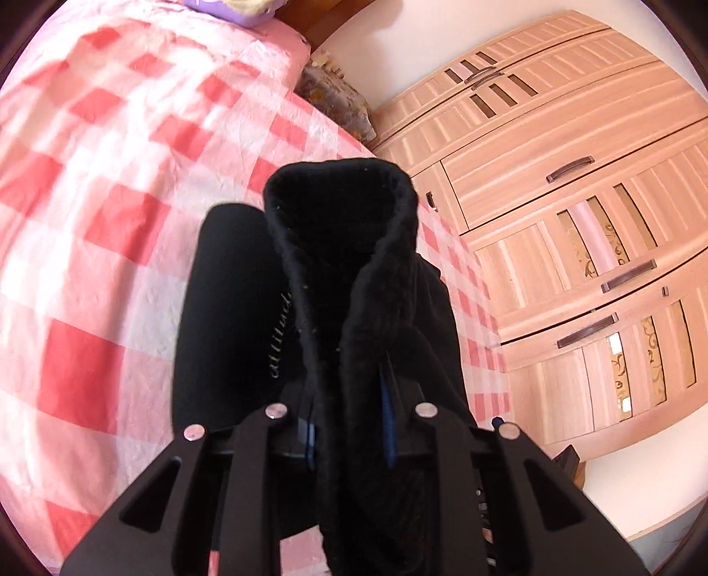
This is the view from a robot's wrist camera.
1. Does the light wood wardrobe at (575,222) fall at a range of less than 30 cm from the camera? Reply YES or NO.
NO
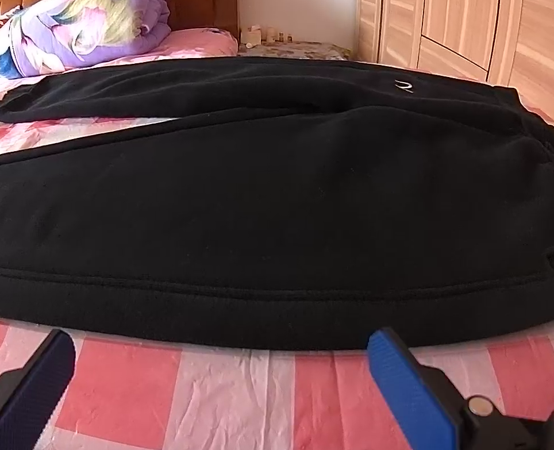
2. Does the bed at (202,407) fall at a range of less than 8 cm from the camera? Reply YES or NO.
NO
